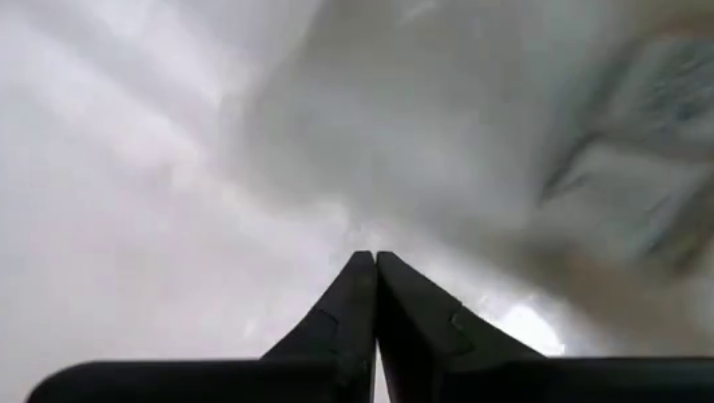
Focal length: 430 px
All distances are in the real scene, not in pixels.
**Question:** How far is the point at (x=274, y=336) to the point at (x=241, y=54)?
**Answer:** Roughly 15.1 cm.

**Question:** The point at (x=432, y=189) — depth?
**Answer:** Roughly 22.6 cm from the viewpoint.

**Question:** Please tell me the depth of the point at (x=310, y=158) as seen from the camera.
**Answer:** That's 21.5 cm.

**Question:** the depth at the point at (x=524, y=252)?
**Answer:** Estimated at 24.1 cm.

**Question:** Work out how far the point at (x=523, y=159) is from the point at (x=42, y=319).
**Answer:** Around 26.8 cm, point to point.

